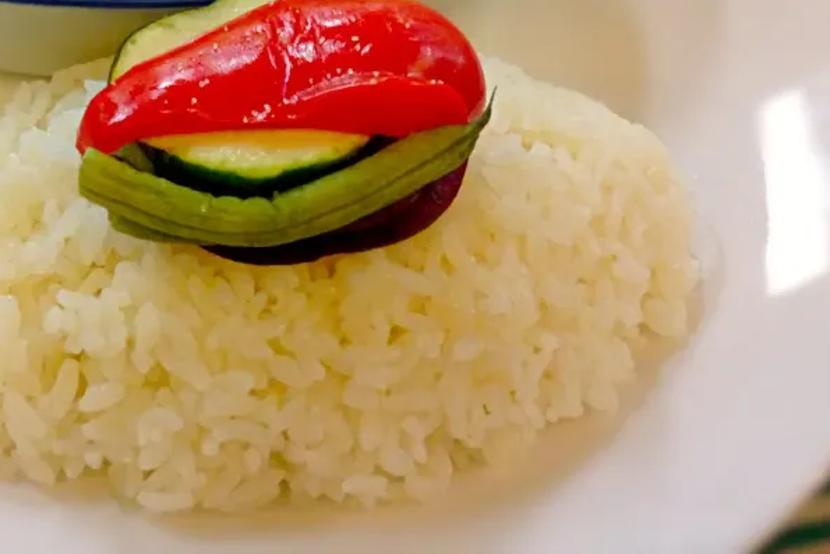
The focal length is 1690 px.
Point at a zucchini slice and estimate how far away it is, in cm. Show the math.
Pixel: (233, 148)
Edge pixels: (136, 31), (297, 184)
Size in pixels = sqrt((297 - 136)^2 + (184 - 31)^2) = 222 px
Physical size: about 3.4 cm
Depth = focal length * physical size / size in pixels = 1690 * 3.4 / 222 = 25.9 cm
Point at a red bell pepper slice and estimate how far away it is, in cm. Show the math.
Pixel: (300, 76)
Edge pixels: (88, 103), (476, 53)
Size in pixels = sqrt((476 - 88)^2 + (103 - 53)^2) = 391 px
Physical size: about 6.0 cm
Depth = focal length * physical size / size in pixels = 1690 * 6.0 / 391 = 25.9 cm
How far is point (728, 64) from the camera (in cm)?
32.2
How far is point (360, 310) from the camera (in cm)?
26.8
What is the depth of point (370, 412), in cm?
26.4
